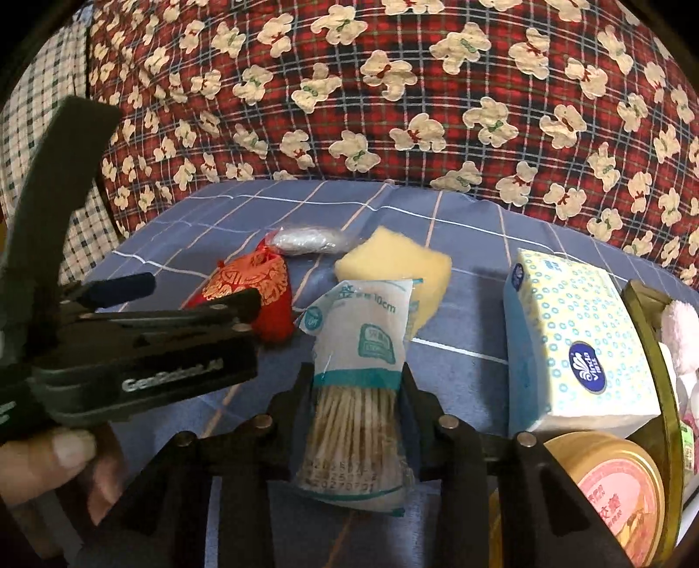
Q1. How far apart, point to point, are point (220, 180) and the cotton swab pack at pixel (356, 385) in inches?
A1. ~21.8 inches

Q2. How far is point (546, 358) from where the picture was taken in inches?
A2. ~3.9 inches

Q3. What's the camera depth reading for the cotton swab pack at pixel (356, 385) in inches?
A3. ~3.7 inches

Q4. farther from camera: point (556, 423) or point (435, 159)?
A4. point (435, 159)

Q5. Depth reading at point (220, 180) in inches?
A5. ~18.7 inches

